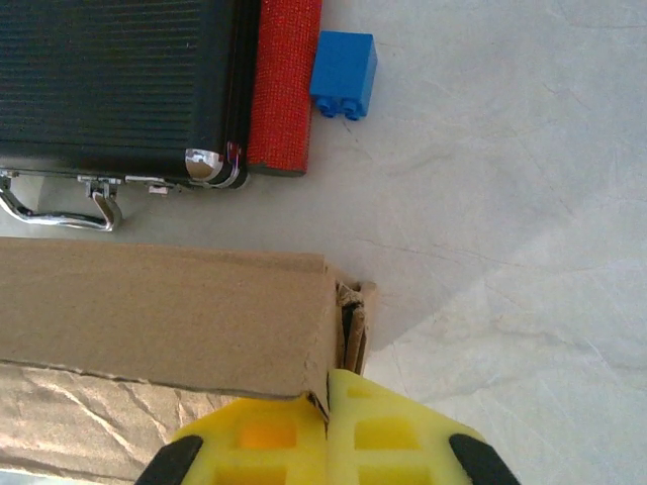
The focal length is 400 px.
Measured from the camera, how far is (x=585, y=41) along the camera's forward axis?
22.9 centimetres

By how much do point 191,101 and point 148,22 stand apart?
2.17 inches

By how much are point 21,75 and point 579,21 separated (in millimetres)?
337

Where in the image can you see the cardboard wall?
(162, 308)

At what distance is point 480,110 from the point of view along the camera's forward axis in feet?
0.794

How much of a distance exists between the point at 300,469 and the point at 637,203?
0.252 meters

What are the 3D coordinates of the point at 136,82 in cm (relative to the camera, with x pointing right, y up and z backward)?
(-10.3, 9.2, -22.3)

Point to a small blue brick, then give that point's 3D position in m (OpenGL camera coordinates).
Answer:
(342, 73), at (0.014, 0.099, -0.230)

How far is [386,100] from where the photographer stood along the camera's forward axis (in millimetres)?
255

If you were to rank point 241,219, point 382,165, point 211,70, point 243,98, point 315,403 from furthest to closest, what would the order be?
point 241,219
point 382,165
point 243,98
point 211,70
point 315,403

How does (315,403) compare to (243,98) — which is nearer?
(315,403)

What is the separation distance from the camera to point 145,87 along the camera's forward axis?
0.728 ft

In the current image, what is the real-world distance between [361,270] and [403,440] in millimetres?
188

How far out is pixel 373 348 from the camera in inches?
10.03

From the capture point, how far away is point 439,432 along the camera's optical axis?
0.210ft

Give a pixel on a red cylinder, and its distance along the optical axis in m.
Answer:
(283, 86), 0.233 m

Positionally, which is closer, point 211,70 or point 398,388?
point 211,70

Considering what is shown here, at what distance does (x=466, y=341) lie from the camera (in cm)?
24.2

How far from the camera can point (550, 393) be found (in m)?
0.230

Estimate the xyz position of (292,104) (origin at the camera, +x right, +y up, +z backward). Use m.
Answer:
(-0.015, 0.082, -0.234)
